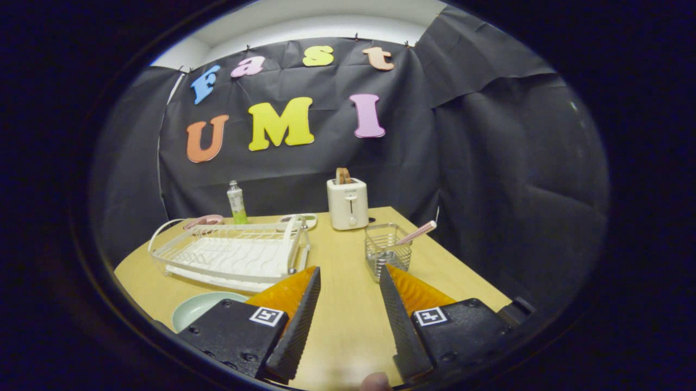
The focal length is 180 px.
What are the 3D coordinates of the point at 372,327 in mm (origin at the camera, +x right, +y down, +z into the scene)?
(27, 208, 182)

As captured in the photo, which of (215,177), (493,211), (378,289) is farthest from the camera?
(215,177)

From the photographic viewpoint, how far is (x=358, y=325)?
0.189 metres

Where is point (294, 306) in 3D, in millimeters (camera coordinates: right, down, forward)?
(-33, 69, 77)

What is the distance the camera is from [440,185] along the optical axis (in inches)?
35.69

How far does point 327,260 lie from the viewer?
384 millimetres

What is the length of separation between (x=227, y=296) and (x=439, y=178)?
105.9 cm

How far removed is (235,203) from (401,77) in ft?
3.769

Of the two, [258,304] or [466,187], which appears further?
[466,187]

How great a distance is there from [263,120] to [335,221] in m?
0.678

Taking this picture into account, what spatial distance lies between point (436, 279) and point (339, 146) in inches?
29.66

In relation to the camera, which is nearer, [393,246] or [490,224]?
[393,246]

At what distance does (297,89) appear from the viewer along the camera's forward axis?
0.695 meters

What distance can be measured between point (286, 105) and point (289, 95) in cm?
6.6

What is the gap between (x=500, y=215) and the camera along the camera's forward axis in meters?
0.513

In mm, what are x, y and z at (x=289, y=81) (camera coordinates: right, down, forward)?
(-339, -729, 668)

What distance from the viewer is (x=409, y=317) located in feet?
0.211

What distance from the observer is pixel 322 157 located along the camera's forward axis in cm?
80.6

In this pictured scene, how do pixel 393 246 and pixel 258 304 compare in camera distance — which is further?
pixel 393 246

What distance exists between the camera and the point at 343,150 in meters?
0.821

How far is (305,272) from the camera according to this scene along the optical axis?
127 mm

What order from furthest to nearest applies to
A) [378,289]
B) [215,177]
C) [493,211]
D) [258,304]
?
[215,177] → [493,211] → [378,289] → [258,304]

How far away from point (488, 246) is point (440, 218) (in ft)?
1.257
